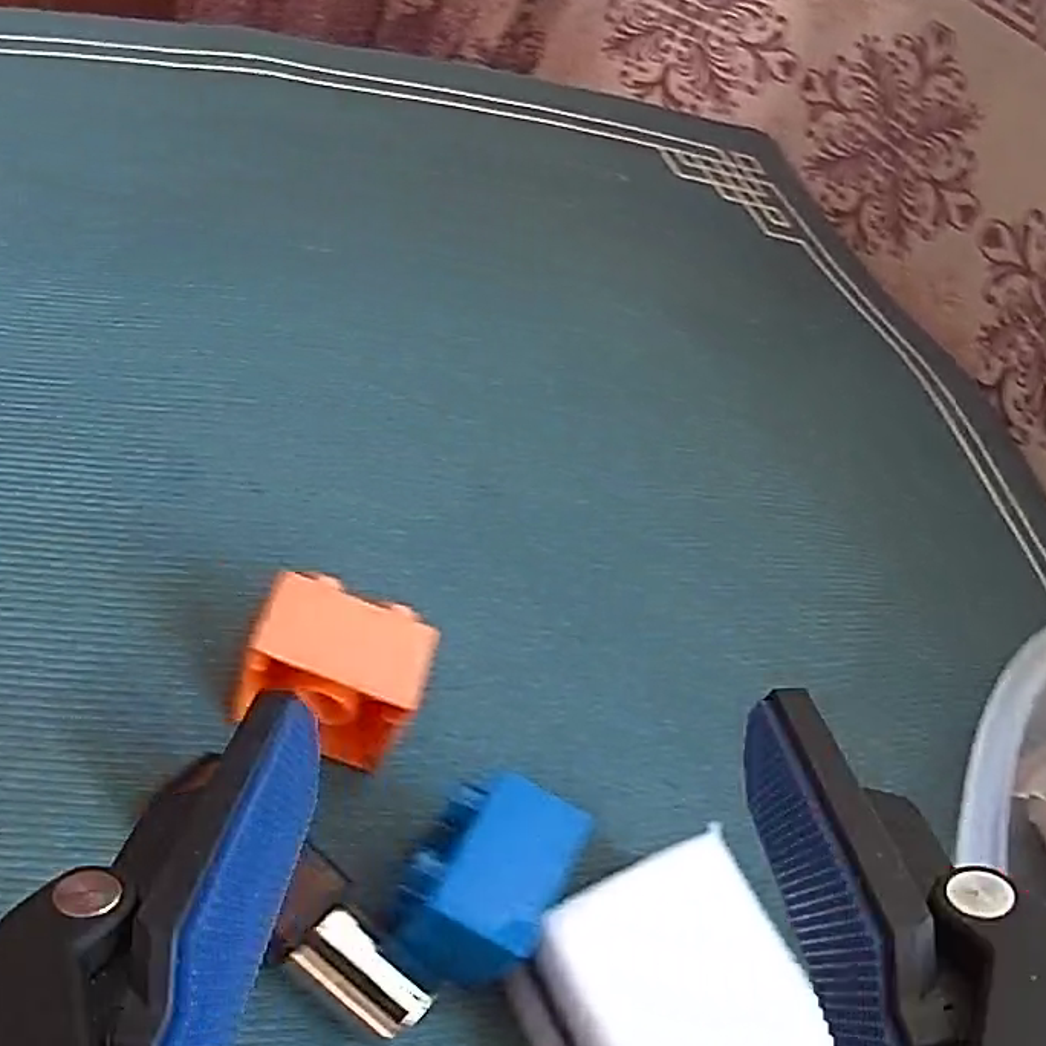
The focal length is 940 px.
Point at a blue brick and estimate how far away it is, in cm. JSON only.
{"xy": [490, 877], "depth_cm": 14.7}
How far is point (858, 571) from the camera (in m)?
0.284
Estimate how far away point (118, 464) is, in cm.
21.1
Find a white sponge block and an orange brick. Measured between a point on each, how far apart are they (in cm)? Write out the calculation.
White sponge block: pixel (684, 1005), depth ≈ 14.3 cm
Orange brick: pixel (332, 661), depth ≈ 16.4 cm
Difference in the image plane ≈ 8.6 cm
Depth difference = 16.4 − 14.3 = 2.1 cm
Distance = √(difference in the image plane² + depth difference²) = √(8.6² + 2.1²) = 8.9 cm
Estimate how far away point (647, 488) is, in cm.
27.4
